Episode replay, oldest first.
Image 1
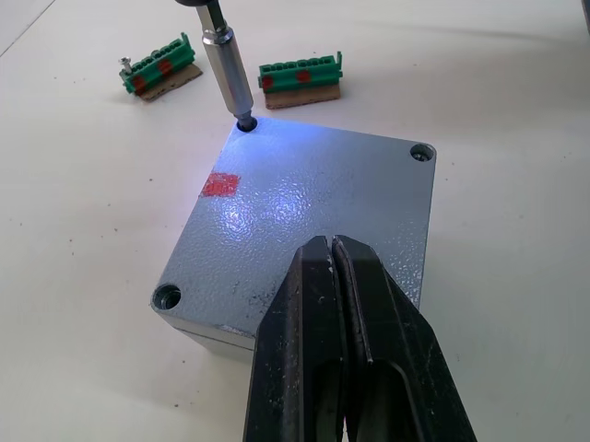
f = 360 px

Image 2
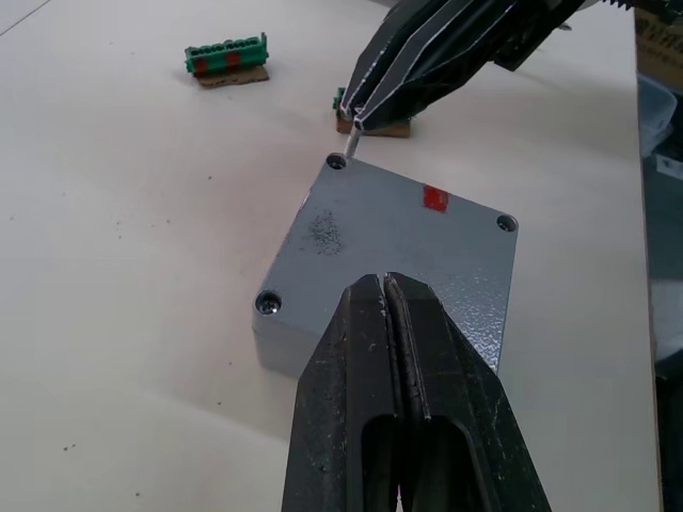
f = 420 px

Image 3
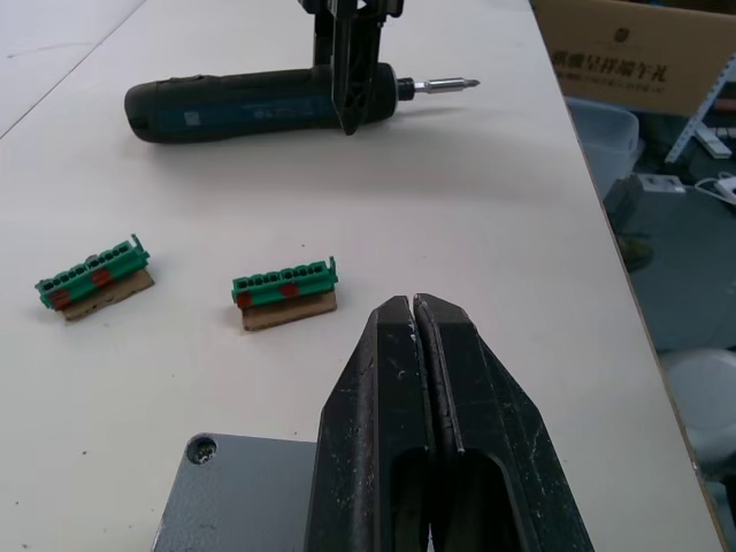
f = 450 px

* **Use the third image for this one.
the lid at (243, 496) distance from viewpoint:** 0.11 meters
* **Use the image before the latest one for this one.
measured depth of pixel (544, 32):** 0.15 meters
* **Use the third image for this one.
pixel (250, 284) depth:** 0.21 meters
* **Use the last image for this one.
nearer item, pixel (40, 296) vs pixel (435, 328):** Pixel (435, 328)
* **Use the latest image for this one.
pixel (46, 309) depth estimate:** 0.21 meters
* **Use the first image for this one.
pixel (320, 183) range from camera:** 0.12 meters
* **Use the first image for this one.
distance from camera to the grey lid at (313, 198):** 0.12 meters
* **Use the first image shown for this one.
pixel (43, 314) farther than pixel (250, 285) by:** 0.06 meters
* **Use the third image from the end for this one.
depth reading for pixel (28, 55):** 0.26 meters
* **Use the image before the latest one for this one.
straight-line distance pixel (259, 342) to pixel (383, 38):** 0.11 meters
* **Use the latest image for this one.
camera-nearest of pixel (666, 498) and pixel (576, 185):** Pixel (666, 498)
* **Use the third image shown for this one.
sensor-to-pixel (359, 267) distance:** 0.24 meters
